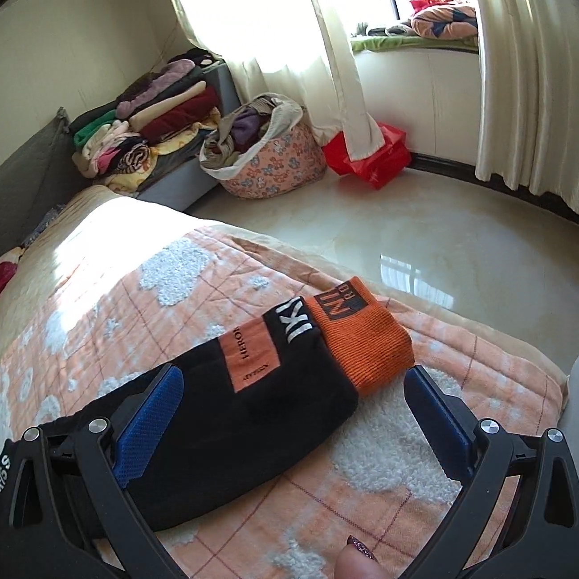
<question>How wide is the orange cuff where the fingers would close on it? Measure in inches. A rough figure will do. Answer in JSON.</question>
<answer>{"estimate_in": 2}</answer>
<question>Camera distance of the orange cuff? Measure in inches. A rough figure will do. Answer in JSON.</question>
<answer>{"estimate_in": 6}</answer>
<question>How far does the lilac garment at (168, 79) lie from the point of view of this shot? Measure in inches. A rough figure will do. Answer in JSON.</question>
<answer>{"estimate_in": 44}</answer>
